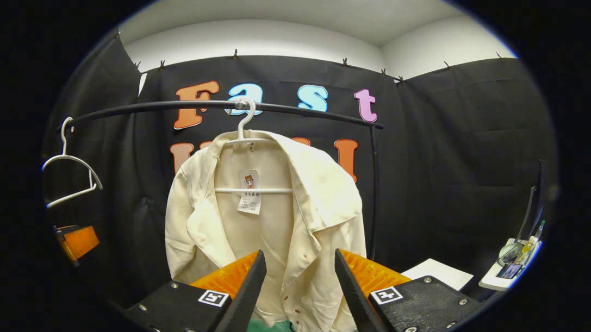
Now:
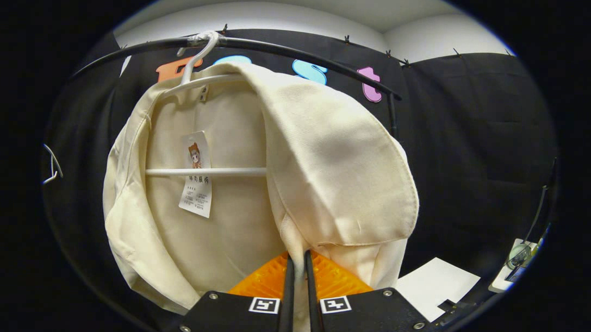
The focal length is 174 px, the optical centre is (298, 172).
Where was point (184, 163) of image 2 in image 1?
[241, 185]
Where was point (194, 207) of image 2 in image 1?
[249, 209]
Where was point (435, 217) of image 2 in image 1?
[429, 222]
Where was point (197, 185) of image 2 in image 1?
[250, 197]
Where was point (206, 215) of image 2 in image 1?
[257, 213]
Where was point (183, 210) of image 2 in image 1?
[239, 212]
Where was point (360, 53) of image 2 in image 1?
[357, 75]
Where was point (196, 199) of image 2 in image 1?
[250, 205]
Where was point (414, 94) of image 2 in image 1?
[408, 111]
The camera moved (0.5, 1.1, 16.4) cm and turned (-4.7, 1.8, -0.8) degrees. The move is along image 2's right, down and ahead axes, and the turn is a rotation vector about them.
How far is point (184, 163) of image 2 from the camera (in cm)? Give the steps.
In image 1: (241, 185)
Lens distortion: too large to triangulate
Estimated depth ≈ 16.2 cm
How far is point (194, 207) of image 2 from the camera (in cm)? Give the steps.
In image 1: (249, 209)
Lens distortion: too large to triangulate
Estimated depth ≈ 16.2 cm
